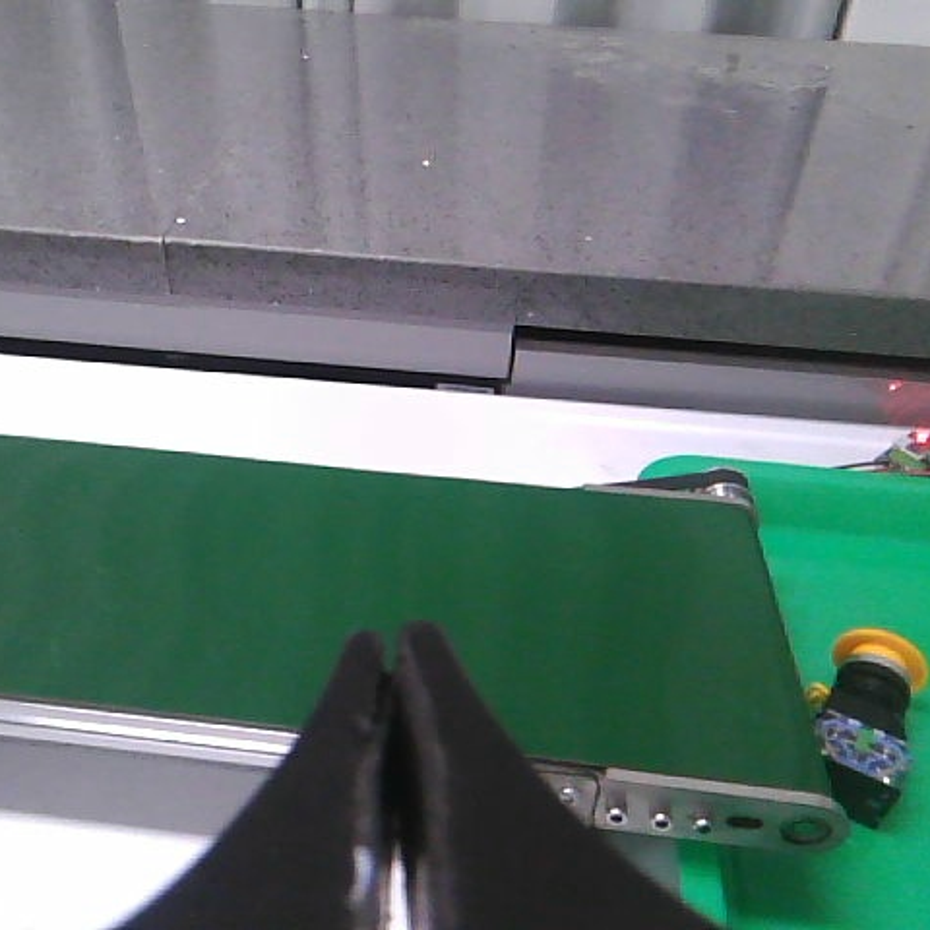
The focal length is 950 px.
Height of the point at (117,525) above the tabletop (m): 0.068
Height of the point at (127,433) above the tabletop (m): 0.000
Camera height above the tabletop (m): 0.347
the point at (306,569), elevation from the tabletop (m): 0.068
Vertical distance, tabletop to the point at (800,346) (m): 0.057
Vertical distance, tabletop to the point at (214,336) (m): 0.021
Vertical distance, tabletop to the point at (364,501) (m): 0.068
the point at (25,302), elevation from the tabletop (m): 0.037
